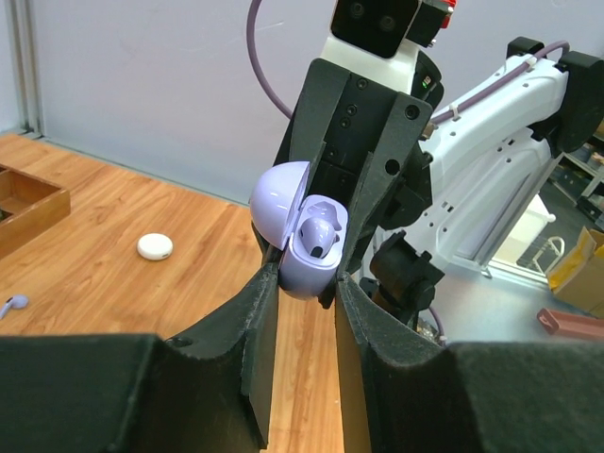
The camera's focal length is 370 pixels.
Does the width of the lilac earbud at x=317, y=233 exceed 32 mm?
Nope
